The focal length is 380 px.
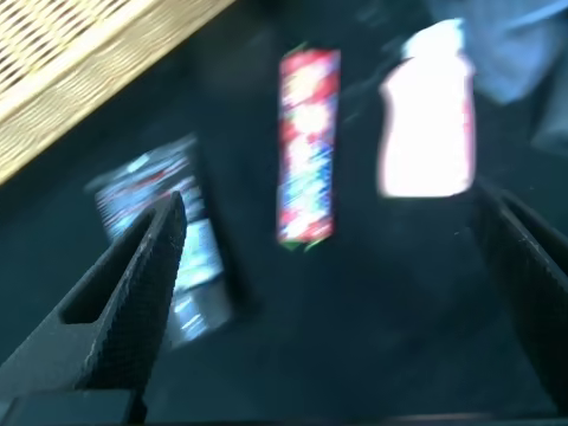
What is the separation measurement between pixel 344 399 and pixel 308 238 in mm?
130

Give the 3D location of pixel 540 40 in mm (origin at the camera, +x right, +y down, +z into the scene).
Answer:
(175, -117, 252)

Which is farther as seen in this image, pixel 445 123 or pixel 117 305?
pixel 445 123

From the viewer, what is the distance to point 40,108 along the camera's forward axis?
225 millimetres

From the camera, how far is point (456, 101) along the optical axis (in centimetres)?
25.2

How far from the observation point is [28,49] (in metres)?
0.261

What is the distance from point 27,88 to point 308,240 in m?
0.186

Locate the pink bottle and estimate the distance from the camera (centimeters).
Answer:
[430, 124], 25.1 centimeters

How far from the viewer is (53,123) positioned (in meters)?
0.254

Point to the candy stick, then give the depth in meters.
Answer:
(309,144), 0.260 meters

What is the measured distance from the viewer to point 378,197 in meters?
0.282

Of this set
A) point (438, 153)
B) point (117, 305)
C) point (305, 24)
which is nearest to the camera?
point (117, 305)

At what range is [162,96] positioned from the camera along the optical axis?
0.892 ft

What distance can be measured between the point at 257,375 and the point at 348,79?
0.229m

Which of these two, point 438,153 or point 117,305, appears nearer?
point 117,305

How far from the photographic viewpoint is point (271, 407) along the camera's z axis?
0.948 ft

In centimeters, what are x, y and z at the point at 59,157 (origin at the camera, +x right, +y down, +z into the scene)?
(-15.8, -3.9, 27.4)

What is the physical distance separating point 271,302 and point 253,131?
12.6 centimetres

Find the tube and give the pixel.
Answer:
[200, 253]

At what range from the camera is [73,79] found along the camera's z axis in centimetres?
22.2
